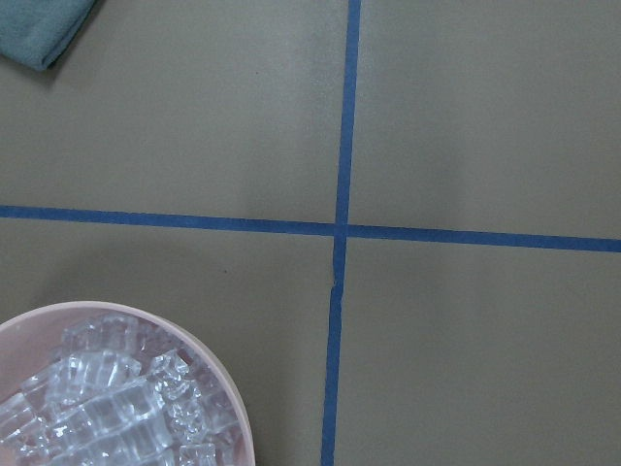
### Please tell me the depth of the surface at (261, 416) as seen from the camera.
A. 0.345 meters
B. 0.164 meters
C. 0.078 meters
A

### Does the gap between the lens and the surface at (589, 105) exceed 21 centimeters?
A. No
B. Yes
B

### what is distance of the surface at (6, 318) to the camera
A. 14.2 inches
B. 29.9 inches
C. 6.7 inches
A

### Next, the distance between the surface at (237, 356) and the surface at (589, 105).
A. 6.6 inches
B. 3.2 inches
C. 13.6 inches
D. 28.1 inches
C

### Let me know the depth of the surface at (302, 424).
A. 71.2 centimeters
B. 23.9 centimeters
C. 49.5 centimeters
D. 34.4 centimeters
D

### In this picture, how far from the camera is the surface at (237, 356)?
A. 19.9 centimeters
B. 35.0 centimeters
B

